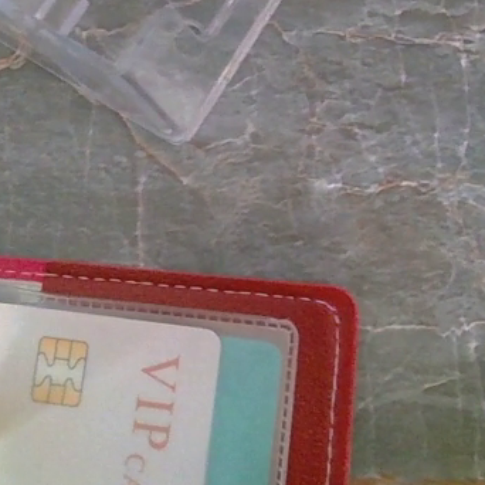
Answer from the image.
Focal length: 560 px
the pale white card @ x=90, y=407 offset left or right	left by 2.6 centimeters
